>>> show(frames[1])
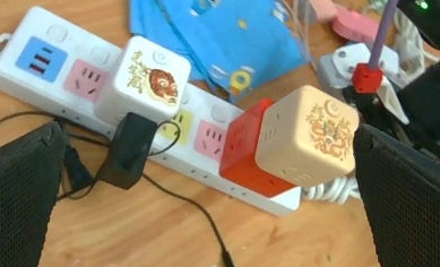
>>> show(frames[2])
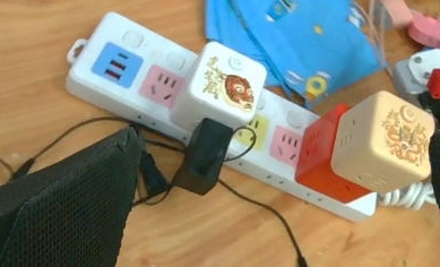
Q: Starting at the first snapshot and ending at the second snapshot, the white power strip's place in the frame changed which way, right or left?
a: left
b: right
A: b
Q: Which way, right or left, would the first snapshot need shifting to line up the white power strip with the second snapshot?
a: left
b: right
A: b
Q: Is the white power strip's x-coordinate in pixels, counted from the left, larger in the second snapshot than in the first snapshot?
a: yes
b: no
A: a
